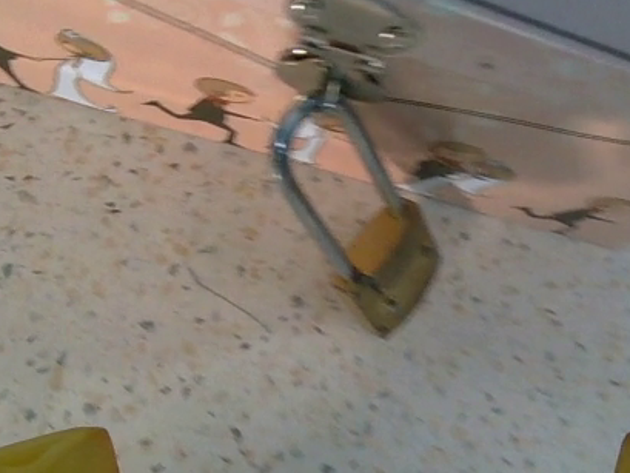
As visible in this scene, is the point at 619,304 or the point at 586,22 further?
the point at 619,304

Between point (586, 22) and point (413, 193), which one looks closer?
point (586, 22)

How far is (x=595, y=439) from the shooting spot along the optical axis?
0.569ft

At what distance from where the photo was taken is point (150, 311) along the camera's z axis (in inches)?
6.19

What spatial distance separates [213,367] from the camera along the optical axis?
0.515 ft

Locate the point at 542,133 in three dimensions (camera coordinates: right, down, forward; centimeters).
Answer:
(4.9, -2.2, 12.7)

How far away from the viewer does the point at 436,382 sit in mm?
168

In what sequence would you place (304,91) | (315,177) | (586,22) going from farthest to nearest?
1. (315,177)
2. (304,91)
3. (586,22)

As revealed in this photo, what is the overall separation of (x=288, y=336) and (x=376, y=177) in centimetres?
5.1

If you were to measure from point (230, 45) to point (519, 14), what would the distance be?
0.181 ft

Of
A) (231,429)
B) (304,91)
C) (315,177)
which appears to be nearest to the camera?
(304,91)

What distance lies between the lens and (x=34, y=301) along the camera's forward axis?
15.3cm

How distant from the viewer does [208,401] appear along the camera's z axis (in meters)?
0.155

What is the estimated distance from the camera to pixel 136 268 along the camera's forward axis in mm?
159

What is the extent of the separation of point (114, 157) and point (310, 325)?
0.070 metres

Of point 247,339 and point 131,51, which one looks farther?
point 247,339

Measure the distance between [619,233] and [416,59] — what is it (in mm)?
104

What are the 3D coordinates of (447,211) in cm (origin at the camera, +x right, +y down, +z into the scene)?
(4.1, -0.7, 18.2)

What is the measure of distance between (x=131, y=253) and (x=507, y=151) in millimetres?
98

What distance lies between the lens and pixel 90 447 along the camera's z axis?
8.7 centimetres

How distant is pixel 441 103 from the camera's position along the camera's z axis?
0.123 meters

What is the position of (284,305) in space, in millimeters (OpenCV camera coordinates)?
(-8, 19, 164)

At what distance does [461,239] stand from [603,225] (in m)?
0.042
